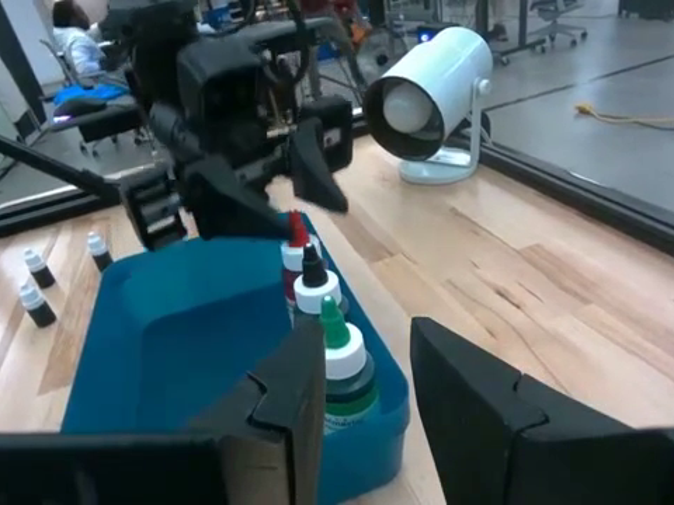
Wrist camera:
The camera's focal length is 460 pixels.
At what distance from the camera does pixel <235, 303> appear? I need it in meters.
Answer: 0.438 meters
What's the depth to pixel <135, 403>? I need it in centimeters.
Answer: 34.5 centimeters
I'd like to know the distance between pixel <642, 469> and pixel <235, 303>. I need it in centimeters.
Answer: 41.9 centimeters
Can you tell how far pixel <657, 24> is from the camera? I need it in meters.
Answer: 4.318 meters
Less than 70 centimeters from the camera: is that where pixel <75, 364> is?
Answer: yes
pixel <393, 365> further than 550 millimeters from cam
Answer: no
